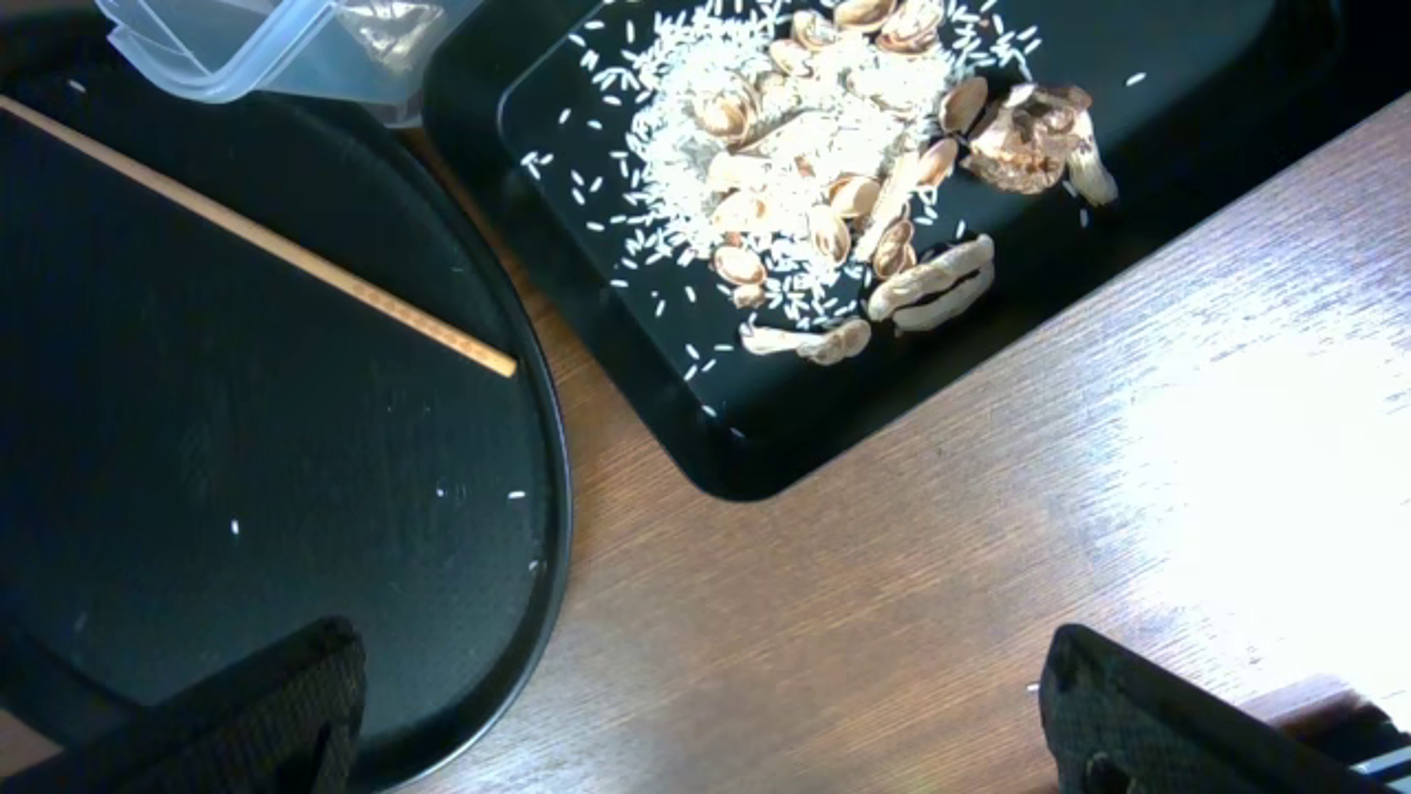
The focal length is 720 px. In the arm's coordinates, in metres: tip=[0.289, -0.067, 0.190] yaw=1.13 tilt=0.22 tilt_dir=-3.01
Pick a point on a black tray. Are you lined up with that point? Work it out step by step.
Black tray: at (1266, 67)
Where the gripper would land: (761, 368)
Error right in the image ≈ 0.164 m
Error up in the image ≈ 0.107 m
Image right, in the arm's axes = (cos(yaw), sin(yaw)) = (cos(1.13), sin(1.13)) = (0.427, 0.904)
Image up, in the arm's axes = (-sin(yaw), cos(yaw)) = (-0.904, 0.427)
Move = error right · image right + error up · image up = 0.164 · (0.427, 0.904) + 0.107 · (-0.904, 0.427) = (-0.027, 0.194) m
Target = tip + move = (0.289, -0.067) + (-0.027, 0.194) = (0.262, 0.127) m
Distance to move = √((-0.027)² + 0.194²) = 0.196 m
Lined up (within 0.02 m)? 0.196 ≥ 0.02, so no
